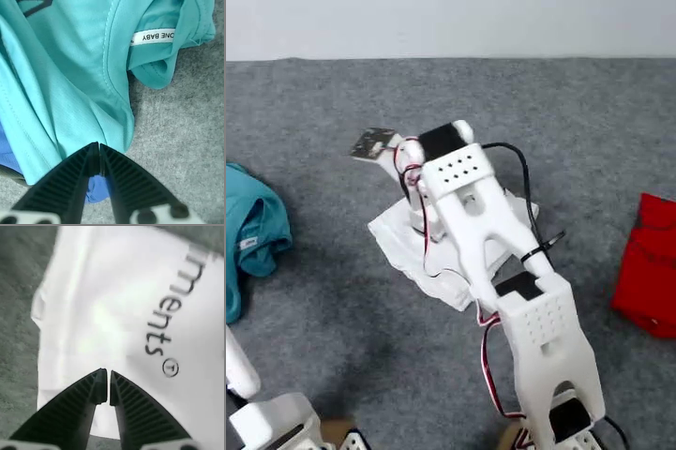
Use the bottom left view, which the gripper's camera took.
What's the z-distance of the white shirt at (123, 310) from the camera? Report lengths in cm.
15.0cm, roughly.

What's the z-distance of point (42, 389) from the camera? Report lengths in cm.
18.7cm, roughly.

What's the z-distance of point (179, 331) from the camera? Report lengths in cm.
15.6cm, roughly.

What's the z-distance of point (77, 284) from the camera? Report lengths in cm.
15.2cm, roughly.

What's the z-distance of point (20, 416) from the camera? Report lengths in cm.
20.4cm, roughly.

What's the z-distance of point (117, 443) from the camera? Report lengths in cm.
21.2cm, roughly.

